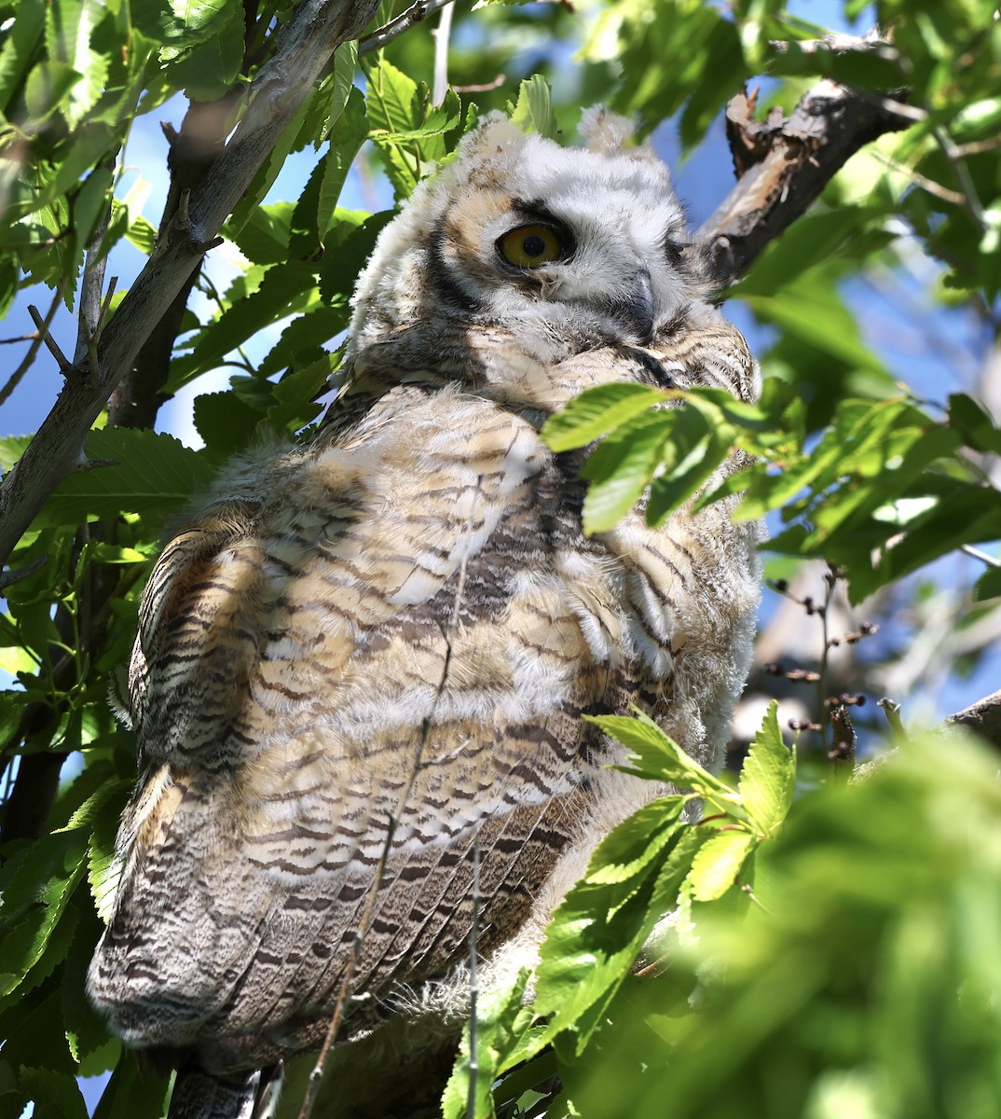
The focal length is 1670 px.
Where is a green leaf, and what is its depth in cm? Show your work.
Location: (128, 479)
Edges: (35, 517), (203, 457)
Apparent size = √((203 - 35)² + (517 - 457)²) = 178 px
Physical size ≈ 7.5 cm
Depth = focal length · physical size / apparent size = 1670 · 7.5 / 178 = 70.4 cm
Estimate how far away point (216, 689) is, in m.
0.651
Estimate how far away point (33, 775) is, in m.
0.771
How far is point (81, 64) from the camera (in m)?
0.506
